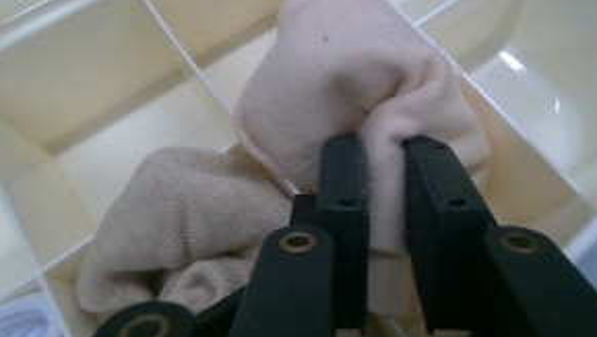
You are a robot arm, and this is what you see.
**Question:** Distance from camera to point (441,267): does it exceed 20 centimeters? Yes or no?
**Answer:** no

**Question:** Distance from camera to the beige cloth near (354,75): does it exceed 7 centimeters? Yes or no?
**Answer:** yes

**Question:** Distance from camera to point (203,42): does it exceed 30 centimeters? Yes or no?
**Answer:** no

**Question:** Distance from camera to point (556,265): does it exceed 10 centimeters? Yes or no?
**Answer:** no

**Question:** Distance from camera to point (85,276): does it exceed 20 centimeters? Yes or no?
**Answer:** no

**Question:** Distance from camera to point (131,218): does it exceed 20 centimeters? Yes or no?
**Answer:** no

